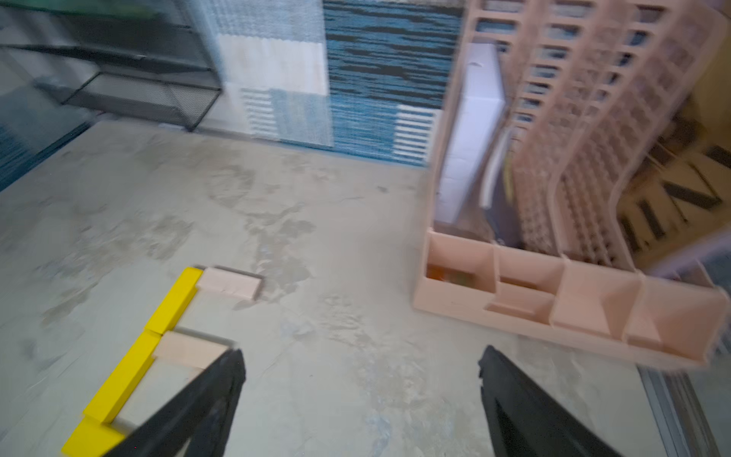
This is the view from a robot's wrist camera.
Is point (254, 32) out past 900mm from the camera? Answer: nope
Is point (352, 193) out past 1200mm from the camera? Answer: nope
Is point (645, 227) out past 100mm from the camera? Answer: yep
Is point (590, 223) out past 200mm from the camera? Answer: yep
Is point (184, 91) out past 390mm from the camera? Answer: yep
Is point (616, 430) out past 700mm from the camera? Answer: nope
